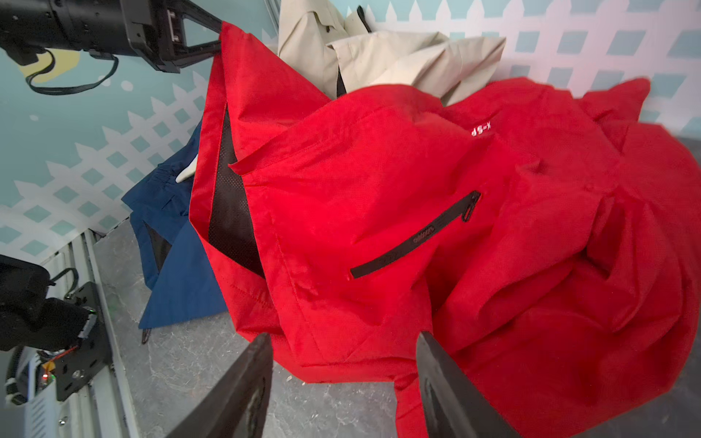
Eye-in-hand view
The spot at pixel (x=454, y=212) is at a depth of 0.300 m.
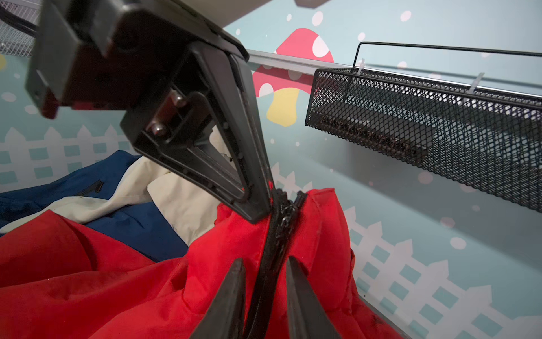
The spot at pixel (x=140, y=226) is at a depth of 0.336 m.
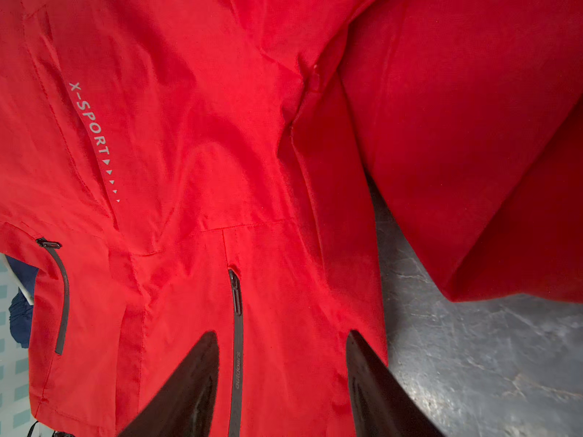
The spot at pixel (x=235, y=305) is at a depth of 0.196 m.
